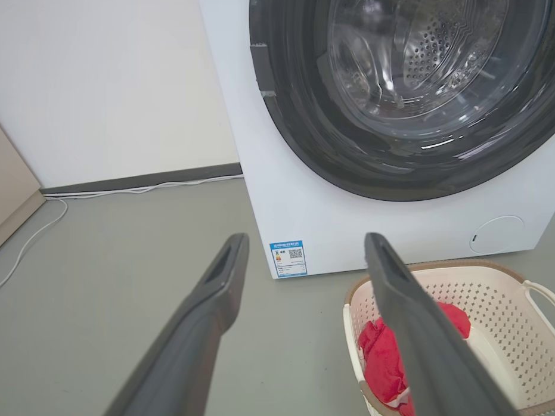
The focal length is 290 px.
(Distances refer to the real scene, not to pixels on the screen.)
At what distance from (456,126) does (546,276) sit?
1.484ft

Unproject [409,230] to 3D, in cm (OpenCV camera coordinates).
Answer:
(28.2, 4.7, 59.8)

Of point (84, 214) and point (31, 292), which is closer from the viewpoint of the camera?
point (31, 292)

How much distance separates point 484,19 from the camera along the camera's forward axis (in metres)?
0.393

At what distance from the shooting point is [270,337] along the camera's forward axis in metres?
0.616

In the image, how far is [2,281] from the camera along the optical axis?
0.919m

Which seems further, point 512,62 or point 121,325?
point 121,325

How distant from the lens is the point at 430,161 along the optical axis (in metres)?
0.483

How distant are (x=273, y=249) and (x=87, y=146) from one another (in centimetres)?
104.7

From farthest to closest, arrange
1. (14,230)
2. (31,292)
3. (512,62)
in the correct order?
(14,230) → (31,292) → (512,62)

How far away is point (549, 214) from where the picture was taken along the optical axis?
0.557 meters

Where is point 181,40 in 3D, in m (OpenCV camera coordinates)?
(-0.317, -0.556, 1.016)

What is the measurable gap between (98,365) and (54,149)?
40.52 inches

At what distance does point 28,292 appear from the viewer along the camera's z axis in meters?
0.861

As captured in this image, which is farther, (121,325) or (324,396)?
(121,325)

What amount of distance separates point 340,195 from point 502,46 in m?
0.347

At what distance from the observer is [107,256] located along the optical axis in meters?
0.946

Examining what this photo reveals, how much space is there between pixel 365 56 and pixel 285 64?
129 mm

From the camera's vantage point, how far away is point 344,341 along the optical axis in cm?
57.1

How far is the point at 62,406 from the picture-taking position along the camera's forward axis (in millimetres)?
574

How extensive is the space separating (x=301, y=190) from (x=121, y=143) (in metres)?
1.018

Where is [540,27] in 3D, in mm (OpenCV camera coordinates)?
(371, -259, 367)

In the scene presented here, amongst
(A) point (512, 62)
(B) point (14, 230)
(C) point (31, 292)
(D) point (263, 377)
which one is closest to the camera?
(A) point (512, 62)
